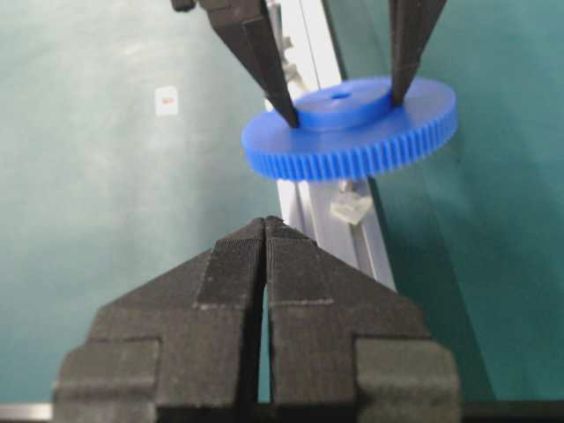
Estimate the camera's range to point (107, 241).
39.9 cm.

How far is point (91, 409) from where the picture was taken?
7.2 cm.

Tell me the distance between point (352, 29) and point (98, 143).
23.3 cm.

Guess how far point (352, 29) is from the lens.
49.1 cm.

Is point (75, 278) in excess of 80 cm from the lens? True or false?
False.

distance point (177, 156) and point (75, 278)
11.7 cm.

